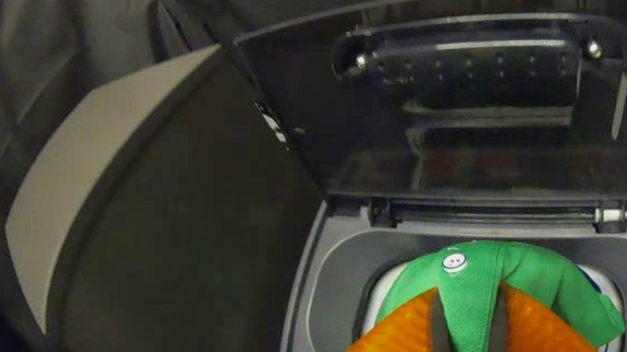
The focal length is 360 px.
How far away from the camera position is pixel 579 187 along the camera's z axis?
0.244 meters

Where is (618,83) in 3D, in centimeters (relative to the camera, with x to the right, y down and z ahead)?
(19.3, -7.0, 16.3)

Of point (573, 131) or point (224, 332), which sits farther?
point (224, 332)

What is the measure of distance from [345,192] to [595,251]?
267 millimetres

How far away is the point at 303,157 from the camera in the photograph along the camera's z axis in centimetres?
36.9

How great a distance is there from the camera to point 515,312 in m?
0.106

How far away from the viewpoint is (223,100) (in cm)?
34.9

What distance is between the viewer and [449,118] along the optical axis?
25.4cm

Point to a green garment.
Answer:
(525, 281)

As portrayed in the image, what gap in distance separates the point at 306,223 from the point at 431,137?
234 mm

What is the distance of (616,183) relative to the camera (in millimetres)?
221

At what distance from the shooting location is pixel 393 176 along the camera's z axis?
1.096 ft

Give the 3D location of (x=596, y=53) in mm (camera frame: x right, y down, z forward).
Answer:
(167, -89, 156)

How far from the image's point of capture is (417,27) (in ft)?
0.677

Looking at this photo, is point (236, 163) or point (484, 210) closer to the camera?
point (484, 210)

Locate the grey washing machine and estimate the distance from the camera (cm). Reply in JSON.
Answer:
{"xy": [329, 286], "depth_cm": 36.4}

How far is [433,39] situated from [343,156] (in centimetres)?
16.4

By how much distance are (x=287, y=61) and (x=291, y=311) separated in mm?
267
